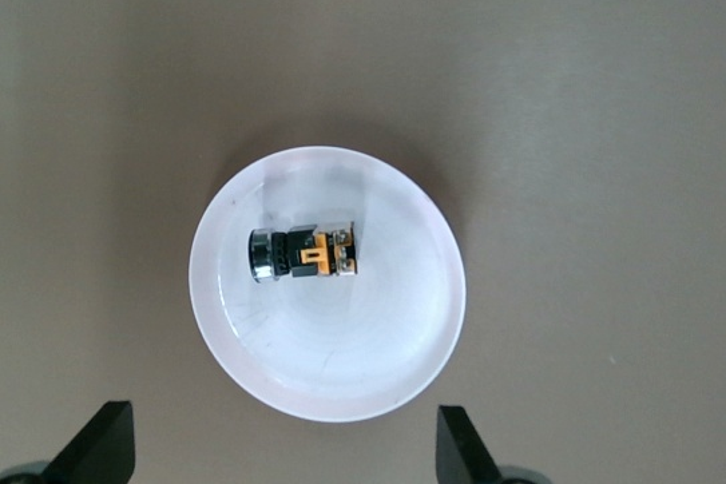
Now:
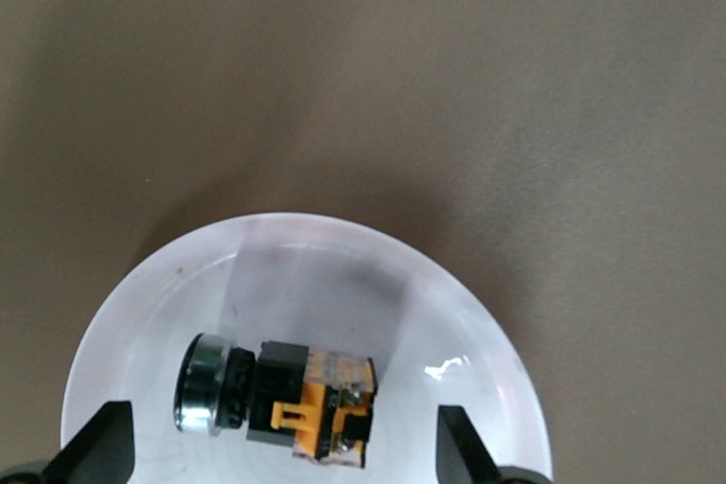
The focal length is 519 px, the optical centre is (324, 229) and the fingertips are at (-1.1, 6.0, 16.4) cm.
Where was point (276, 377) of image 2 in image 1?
[299, 239]
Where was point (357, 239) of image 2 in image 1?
[327, 155]
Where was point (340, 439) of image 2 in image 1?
[340, 261]
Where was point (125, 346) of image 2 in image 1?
[214, 256]
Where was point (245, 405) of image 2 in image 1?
[286, 258]
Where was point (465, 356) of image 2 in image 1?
[403, 204]
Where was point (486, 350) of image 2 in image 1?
[413, 198]
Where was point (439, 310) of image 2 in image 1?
[384, 184]
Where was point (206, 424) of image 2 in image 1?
[270, 273]
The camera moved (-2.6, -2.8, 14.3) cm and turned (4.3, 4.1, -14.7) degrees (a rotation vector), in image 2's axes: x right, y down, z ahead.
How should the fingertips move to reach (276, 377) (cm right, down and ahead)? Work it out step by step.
Match in image 1: (299, 239)
Lens distortion: small
Corrected for the turn = (299, 239) rotated by (-4.3, -4.1, 14.7) degrees = (255, 266)
Shift in y = 266 - 377 = -111 px
Pixels from centre = 266 - 229 = 37 px
Depth = (focal length · move down - pixels from centre · move ahead) / shift = (519 · (-2.8) - 37 · 14.3) / (-111) = (-1453.2 - 529.1) / (-111) = -1982.3 / (-111) = 17.9 cm
Right of the camera = (x - centre x) · depth / focal length = (276 - 324) · 17.9 / 519 = -1.7 cm
Down from the camera = (y - centre y) · depth / focal length = (377 - 229) · 17.9 / 519 = 5.1 cm
From the fingertips = (right, down, depth) - fingertips = (-1.7, 5.1, 17.9) - (-1.1, 6.0, 16.4) = (-0.6, -0.9, 1.5) cm
Would the fingertips close on that exact spot? no
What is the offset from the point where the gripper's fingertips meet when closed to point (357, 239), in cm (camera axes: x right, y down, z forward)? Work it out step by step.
Match in image 1: (327, 155)
Lens distortion: small
Corrected for the turn = (327, 155) rotated by (-4.3, -4.1, 14.7) degrees = (304, 192)
Shift in x = 304 - 357 = -53 px
Pixels from centre = 304 - 324 = -20 px
Depth = (focal length · move right - pixels from centre · move ahead) / shift = (519 · (-2.6) - (-20) · 14.3) / (-53) = (-1349.4 - (-286)) / (-53) = -1063.4 / (-53) = 20.1 cm
Right of the camera = (x - centre x) · depth / focal length = (357 - 324) · 20.1 / 519 = 1.3 cm
Down from the camera = (y - centre y) · depth / focal length = (239 - 229) · 20.1 / 519 = 0.4 cm
From the fingertips = (right, down, depth) - fingertips = (1.3, 0.4, 20.1) - (-1.1, 6.0, 16.4) = (2.4, -5.6, 3.7) cm
Would the fingertips close on that exact spot? no
